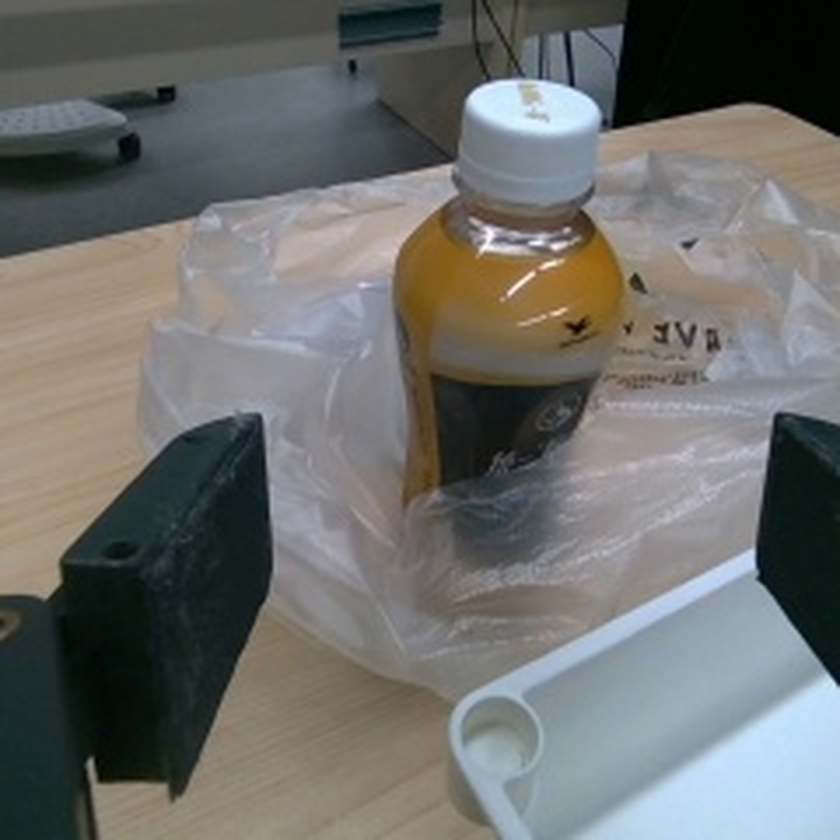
Prompt: Any idea how wide the white cap is, in inches? Number only.
Response: 1.1

Prompt: Along the viewing direction, how far away is the white cap, in inches? Number only.
Response: 6.0

